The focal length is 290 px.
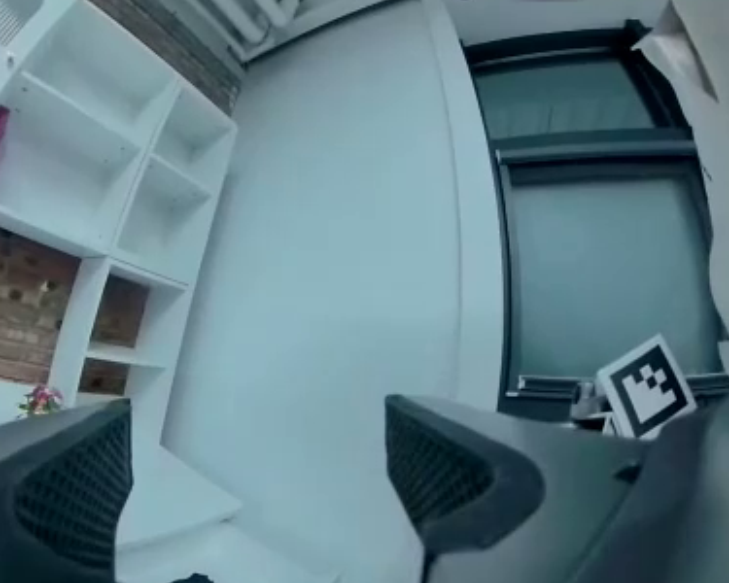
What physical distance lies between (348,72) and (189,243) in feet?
3.199

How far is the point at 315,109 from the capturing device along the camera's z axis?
1.072m

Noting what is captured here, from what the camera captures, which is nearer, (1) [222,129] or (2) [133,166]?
(2) [133,166]

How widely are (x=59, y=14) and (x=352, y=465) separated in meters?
1.396

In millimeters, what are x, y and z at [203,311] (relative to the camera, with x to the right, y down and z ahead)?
(-607, 93, 1008)

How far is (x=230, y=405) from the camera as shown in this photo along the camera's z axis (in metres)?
0.864

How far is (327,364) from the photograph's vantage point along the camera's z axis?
0.800 metres

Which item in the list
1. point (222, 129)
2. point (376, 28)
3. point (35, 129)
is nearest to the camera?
point (35, 129)

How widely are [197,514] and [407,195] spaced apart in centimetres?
94.4

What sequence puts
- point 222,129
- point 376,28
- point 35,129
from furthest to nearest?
point 376,28, point 222,129, point 35,129

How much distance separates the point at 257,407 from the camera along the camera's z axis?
83.4 cm

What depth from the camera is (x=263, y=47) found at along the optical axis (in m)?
1.119

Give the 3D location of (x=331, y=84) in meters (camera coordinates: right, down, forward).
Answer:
(-0.090, -0.880, 1.080)

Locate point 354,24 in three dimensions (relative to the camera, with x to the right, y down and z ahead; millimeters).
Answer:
(51, -1312, 1146)

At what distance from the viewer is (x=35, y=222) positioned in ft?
1.178

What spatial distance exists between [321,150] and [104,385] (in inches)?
47.61

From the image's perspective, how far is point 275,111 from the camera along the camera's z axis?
1.168 m

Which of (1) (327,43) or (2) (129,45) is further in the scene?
(1) (327,43)

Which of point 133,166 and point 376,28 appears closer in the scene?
point 133,166

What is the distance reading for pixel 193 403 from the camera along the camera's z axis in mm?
915

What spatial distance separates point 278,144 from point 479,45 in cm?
115.2

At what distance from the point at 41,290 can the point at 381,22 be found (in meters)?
1.786

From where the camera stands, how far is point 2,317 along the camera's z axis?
0.435m
